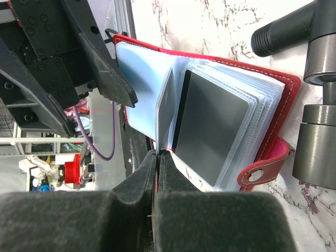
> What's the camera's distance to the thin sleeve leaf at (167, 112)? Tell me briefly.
Estimated at 13.6 cm.
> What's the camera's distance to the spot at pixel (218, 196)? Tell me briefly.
Estimated at 3.3 cm.
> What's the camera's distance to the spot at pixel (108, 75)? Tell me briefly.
Estimated at 17.9 cm.
